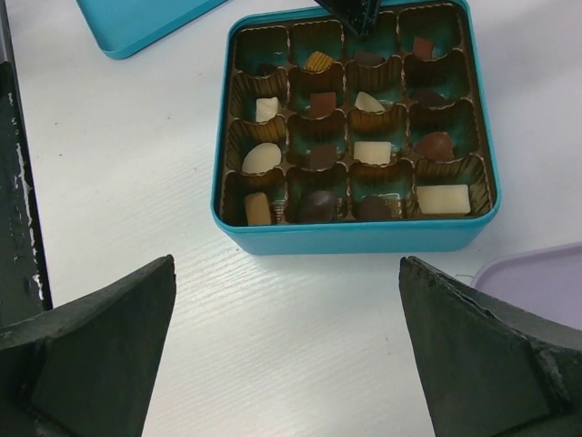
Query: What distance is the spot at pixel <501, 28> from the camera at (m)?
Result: Maybe 0.336 m.
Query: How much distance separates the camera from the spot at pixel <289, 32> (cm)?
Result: Its depth is about 30.8 cm.
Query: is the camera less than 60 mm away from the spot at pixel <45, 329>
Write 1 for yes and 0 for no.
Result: 0
